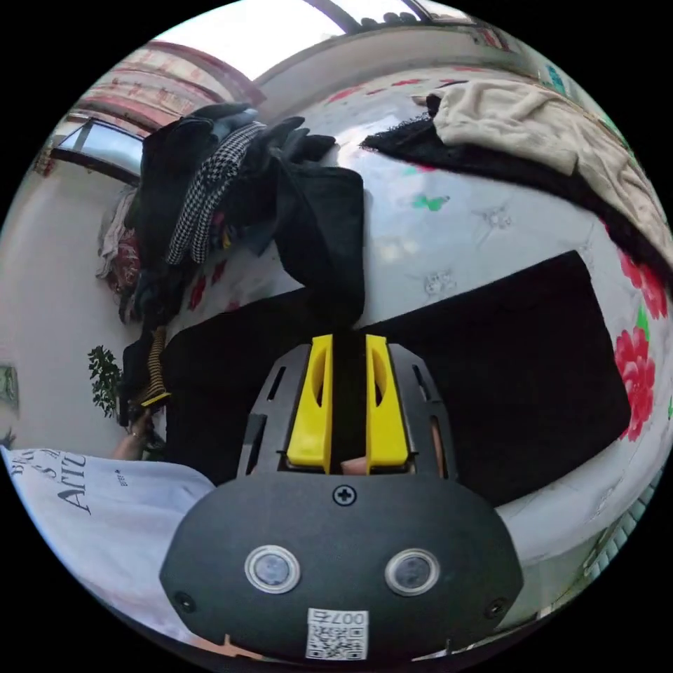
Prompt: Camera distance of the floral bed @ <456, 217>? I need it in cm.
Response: ~21.3 centimeters

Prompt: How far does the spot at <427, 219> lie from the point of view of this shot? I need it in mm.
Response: ~234 millimeters

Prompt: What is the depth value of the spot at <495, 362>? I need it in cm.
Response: ~16.6 centimeters

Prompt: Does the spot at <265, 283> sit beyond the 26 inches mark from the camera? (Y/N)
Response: N

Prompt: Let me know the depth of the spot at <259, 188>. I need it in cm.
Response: ~31.4 centimeters

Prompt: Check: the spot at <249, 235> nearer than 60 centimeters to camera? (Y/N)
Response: Y

